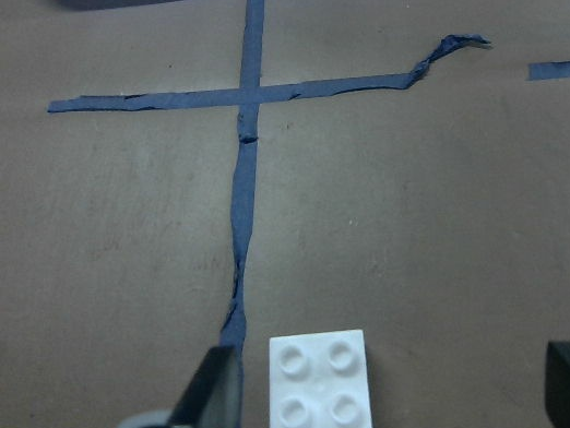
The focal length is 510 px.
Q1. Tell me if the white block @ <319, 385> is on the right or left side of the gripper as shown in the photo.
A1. Left.

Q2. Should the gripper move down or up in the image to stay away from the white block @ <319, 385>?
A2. Up.

